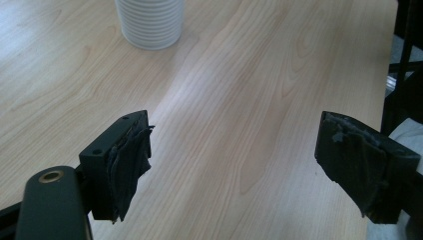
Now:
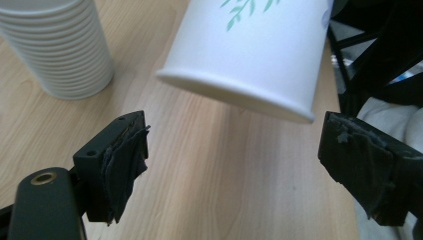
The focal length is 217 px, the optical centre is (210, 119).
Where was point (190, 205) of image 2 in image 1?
[220, 158]
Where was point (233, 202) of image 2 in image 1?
[258, 168]
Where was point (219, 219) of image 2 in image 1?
[243, 177]
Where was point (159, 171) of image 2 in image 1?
[201, 124]
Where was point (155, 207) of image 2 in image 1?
[192, 151]
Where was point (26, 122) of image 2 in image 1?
[106, 58]
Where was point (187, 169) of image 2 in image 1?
[224, 129]
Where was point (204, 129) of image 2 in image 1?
[247, 101]
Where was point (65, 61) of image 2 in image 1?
[150, 13]
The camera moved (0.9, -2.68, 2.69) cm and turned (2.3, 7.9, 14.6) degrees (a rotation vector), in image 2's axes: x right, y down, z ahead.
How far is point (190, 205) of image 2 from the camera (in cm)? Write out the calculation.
Match in image 1: (220, 158)
Lens distortion: small
Corrected for the turn = (220, 158) rotated by (-2.3, -7.9, -14.6) degrees = (201, 167)
Shift in y = 167 - 205 = -38 px
Pixels from centre = 167 - 119 = 48 px
Depth = (focal length · move down - pixels from centre · move ahead) / shift = (217 · (-2.68) - 48 · 2.69) / (-38) = (-581.56 - 129.12) / (-38) = -710.68 / (-38) = 18.7 cm
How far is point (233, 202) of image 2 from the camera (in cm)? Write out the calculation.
Match in image 1: (258, 168)
Lens distortion: small
Corrected for the turn = (258, 168) rotated by (-2.3, -7.9, -14.6) degrees = (240, 166)
Shift in y = 166 - 202 = -36 px
Pixels from centre = 166 - 119 = 47 px
Depth = (focal length · move down - pixels from centre · move ahead) / shift = (217 · (-2.68) - 47 · 2.69) / (-36) = (-581.56 - 126.43) / (-36) = -707.99 / (-36) = 19.7 cm
